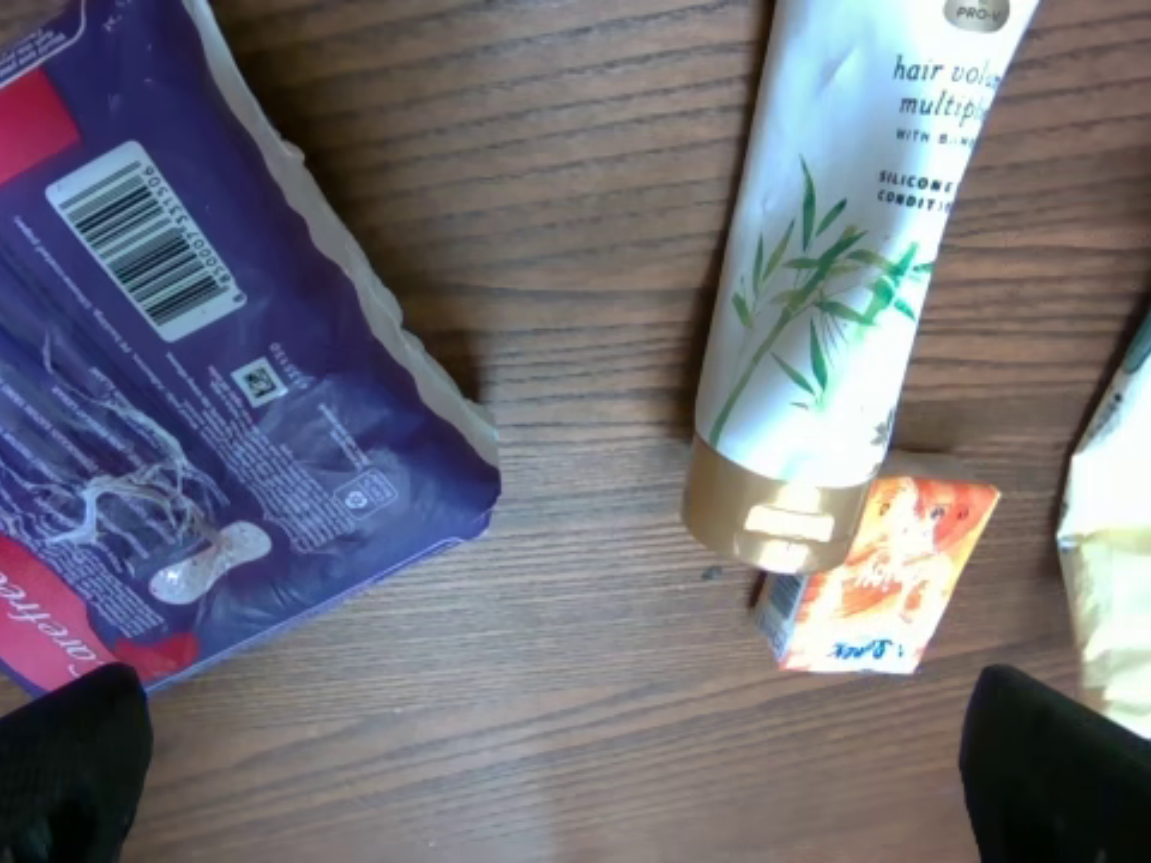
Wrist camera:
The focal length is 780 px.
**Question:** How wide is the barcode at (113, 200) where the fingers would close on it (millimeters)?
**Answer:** 18

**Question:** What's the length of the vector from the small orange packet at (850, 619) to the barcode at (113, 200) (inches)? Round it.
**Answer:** 9

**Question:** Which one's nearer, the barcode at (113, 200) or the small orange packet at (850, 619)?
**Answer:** barcode

